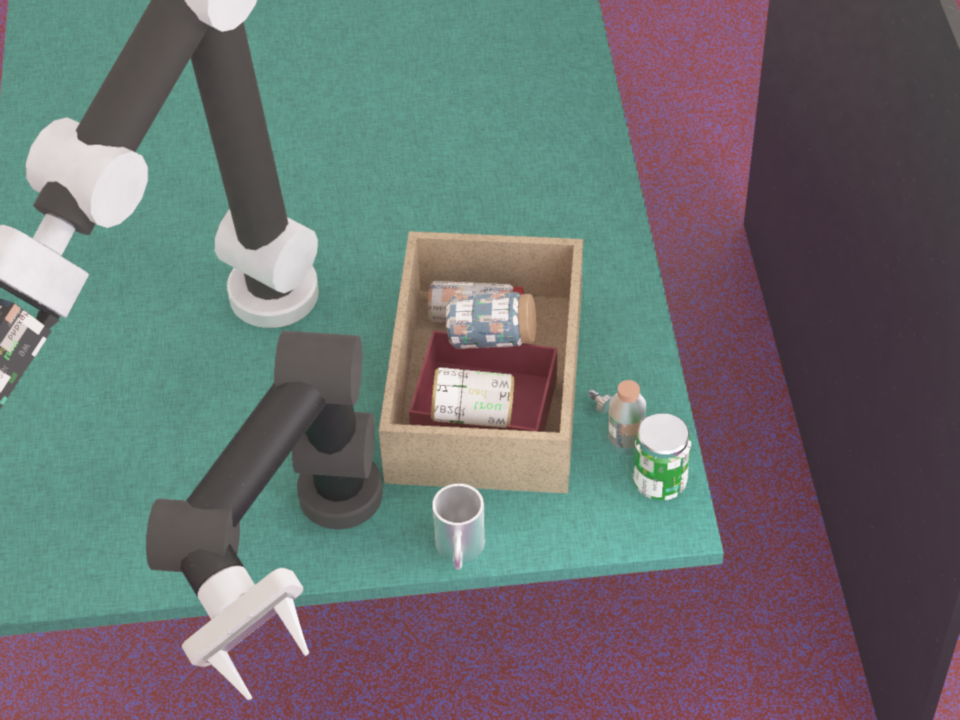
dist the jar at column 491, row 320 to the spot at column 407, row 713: 92 centimeters
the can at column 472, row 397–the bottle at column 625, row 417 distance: 22 centimeters
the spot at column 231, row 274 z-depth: 295 centimeters
